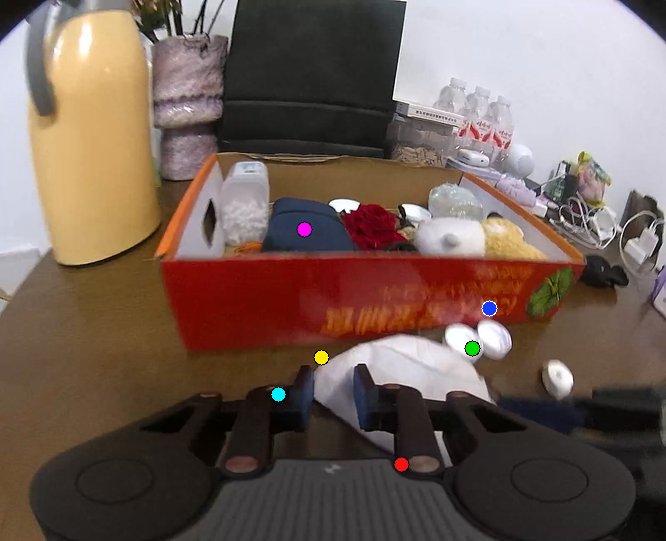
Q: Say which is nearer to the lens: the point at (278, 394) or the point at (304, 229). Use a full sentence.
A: Of the point at (278, 394) and the point at (304, 229), the camera is closer to the point at (278, 394).
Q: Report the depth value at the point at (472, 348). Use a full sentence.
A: The point at (472, 348) sits 7.8 inches from the camera.
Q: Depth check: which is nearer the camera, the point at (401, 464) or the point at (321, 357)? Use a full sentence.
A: Measured from the camera, the closer of the point at (401, 464) and the point at (321, 357) is the point at (401, 464).
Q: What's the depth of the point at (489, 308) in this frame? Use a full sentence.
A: Looking through the camera, the point at (489, 308) is about 8.2 inches away.
